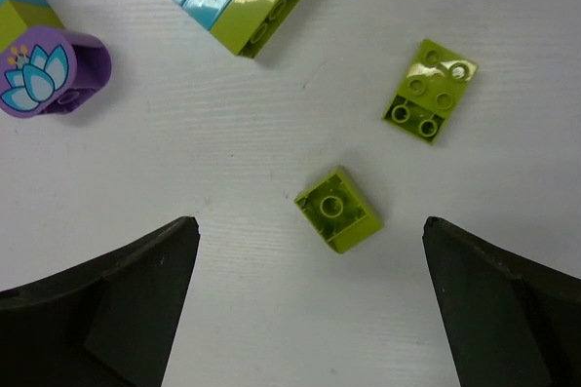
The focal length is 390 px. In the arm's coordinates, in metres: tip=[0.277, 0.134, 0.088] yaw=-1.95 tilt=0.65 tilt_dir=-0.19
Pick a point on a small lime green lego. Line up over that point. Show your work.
Small lime green lego: at (334, 205)
Going straight down, the gripper lands at: (329, 180)
Offset right in the picture ≈ 0.002 m
Offset up in the picture ≈ -0.016 m
Picture right, in the arm's axes = (cos(yaw), sin(yaw)) = (cos(-1.95), sin(-1.95)) = (-0.370, -0.929)
Picture up, in the arm's axes = (-sin(yaw), cos(yaw)) = (0.929, -0.370)
Move = offset right × picture right + offset up × picture up = 0.002 × (-0.370, -0.929) + (-0.016) × (0.929, -0.370) = (-0.016, 0.004) m
Target = tip + move = (0.277, 0.134) + (-0.016, 0.004) = (0.261, 0.138) m
Length of the move = √((-0.016)² + 0.004²) = 0.016 m
Lined up already (within 0.02 m)? 0.016 < 0.02, so yes
